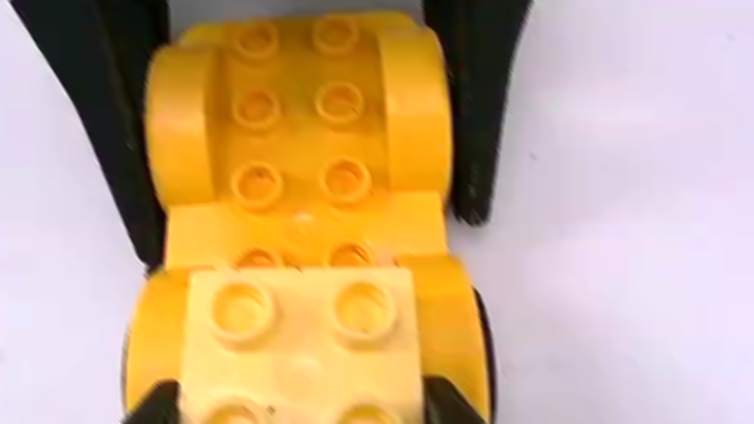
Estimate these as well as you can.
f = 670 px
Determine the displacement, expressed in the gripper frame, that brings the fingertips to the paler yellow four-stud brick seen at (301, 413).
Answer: left: 0.001 m / up: 0.007 m / back: 0.006 m
